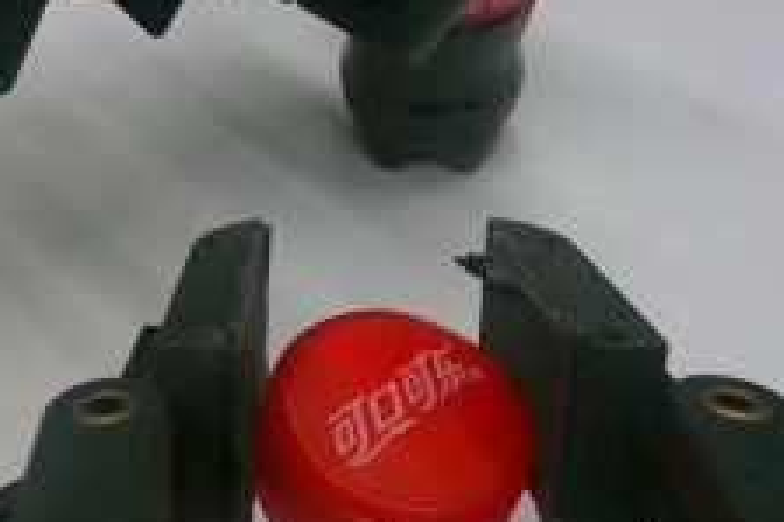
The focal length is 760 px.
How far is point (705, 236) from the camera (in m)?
0.239
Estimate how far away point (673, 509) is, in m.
0.069
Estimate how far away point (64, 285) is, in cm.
24.6
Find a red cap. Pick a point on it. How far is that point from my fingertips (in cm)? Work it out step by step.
Where the fingertips would meet: at (370, 281), depth ≈ 11.2 cm
Red cap: at (393, 450), depth ≈ 7.8 cm
Forward = object depth − fingertip depth = 7.8 − 11.2 = -3.4 cm
Right of the fingertips ≈ 0.0 cm
Down from the fingertips ≈ 1.5 cm
Total distance = √(forward² + right² + down²) = √((-3.4)² + 0.0² + 1.5²) = 3.7 cm
